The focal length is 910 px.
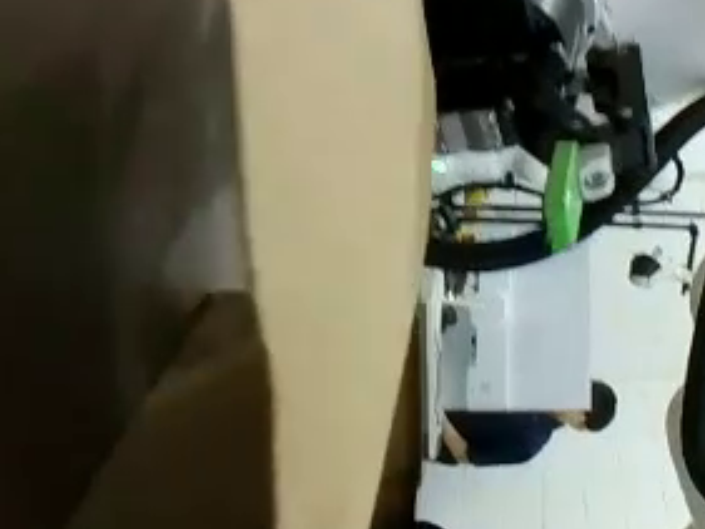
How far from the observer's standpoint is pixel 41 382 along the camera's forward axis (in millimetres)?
222

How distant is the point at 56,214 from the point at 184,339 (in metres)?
0.104

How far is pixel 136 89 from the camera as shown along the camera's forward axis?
27.6cm

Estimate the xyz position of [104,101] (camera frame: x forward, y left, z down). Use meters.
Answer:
(0.253, 0.072, -0.047)

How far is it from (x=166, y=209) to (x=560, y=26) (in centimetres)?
18.0

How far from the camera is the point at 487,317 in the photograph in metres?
2.465

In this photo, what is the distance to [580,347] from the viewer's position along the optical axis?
7.880 feet

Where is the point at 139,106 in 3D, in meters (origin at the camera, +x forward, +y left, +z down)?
(0.279, 0.067, -0.050)

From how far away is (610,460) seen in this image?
12.024ft

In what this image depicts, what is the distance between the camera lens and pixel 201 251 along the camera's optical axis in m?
0.348

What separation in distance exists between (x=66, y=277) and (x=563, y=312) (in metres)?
2.290

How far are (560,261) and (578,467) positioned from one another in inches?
58.57

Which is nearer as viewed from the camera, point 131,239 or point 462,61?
point 131,239

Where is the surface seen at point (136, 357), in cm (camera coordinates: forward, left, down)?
(28.4, 6.9, 2.9)

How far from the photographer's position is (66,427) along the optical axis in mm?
234

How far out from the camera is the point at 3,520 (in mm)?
200

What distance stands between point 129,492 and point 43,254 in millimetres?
68

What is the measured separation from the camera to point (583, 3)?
38.7 cm

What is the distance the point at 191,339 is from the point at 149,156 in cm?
6.9
